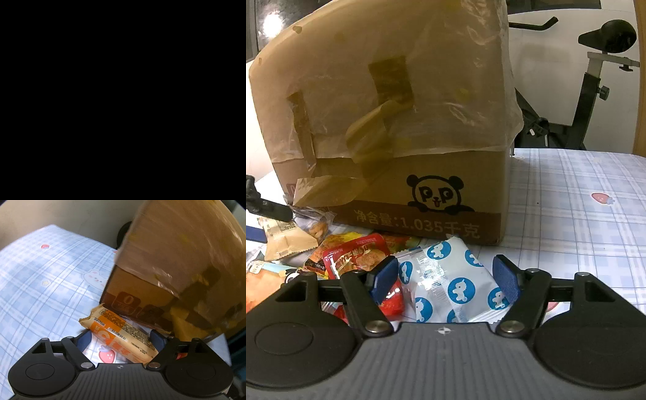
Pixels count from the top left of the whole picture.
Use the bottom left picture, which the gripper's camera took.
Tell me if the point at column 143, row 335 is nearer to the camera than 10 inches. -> Yes.
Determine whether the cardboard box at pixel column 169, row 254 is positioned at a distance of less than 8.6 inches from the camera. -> Yes.
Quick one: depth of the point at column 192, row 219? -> 2.7 inches.
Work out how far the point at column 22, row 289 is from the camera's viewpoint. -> 6.1 inches.
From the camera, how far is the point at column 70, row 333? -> 6.1 inches.
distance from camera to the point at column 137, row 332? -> 5.8 inches.
